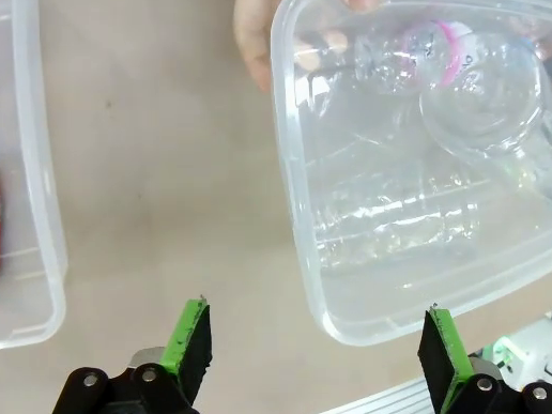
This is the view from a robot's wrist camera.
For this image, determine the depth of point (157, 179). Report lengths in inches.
It's 14.0 in away.
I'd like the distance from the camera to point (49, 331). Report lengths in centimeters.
It's roughly 26.7 cm from the lens.
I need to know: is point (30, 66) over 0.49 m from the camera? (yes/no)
No.
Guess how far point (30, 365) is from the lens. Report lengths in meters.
Estimated at 0.365 m.
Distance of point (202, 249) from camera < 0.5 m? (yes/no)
Yes.
